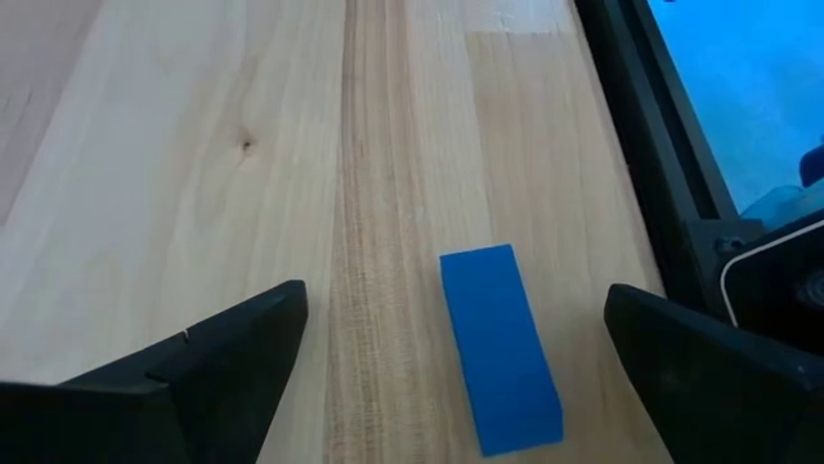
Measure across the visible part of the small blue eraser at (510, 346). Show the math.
Real size ≈ 2.0 cm
Edges: (461, 358), (538, 340)
Size in the image = sqrt((538 - 461)^2 + (358 - 340)^2) = 79 px
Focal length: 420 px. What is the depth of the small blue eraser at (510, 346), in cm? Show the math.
Depth = focal length * real size / size in the image = 420 * 2.0 / 79 = 10.6 cm
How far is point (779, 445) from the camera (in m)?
0.062
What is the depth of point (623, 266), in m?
0.124
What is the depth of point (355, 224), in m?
0.125
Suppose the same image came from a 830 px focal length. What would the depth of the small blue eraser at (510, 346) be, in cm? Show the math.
Depth = focal length * real size / size in the image = 830 * 2.0 / 79 = 21.0 cm
